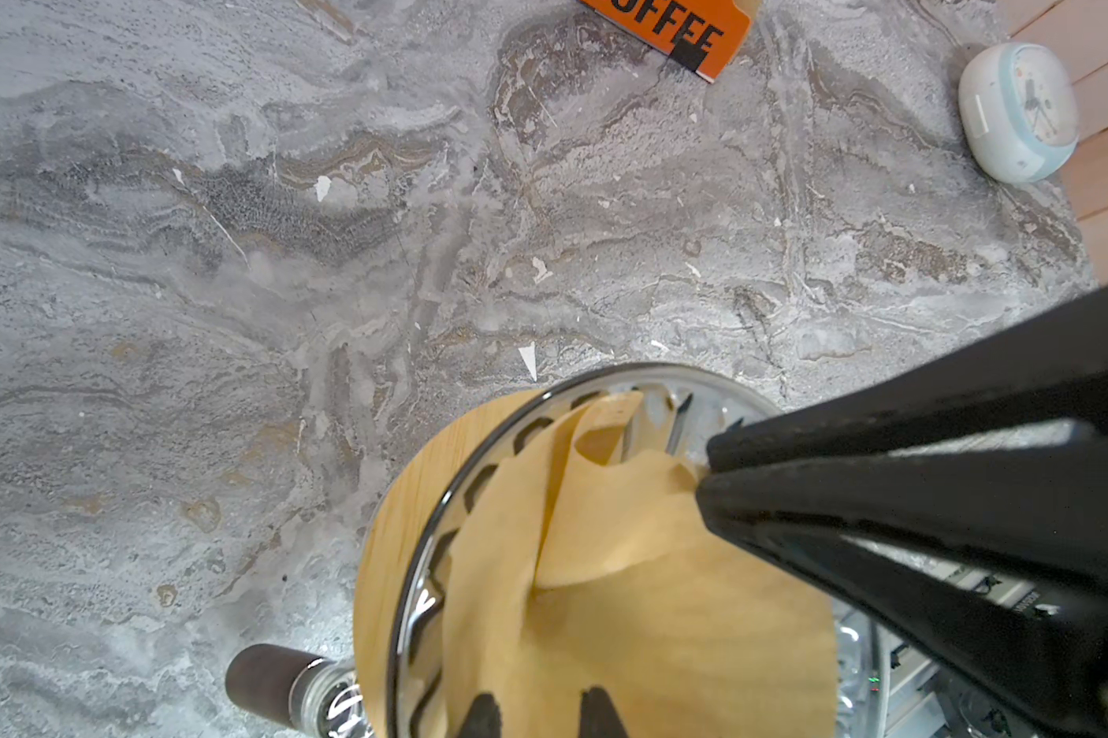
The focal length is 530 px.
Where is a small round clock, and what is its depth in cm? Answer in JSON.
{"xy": [1019, 110], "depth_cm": 41.0}
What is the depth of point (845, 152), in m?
0.394
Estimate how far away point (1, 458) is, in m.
0.213
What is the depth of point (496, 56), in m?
0.308
